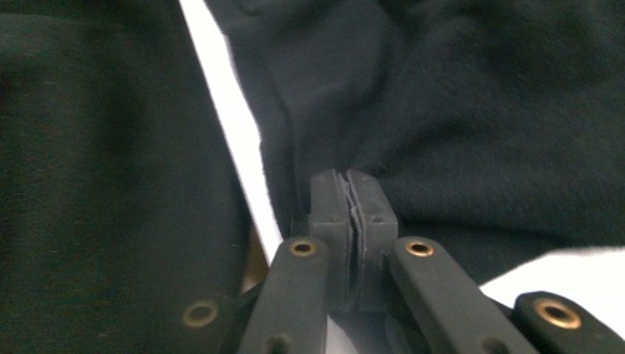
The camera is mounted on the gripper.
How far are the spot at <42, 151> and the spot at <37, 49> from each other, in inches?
2.5 inches
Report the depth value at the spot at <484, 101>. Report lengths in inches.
4.8 inches
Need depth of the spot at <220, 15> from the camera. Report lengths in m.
0.163 meters
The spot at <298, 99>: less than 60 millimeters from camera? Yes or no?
no
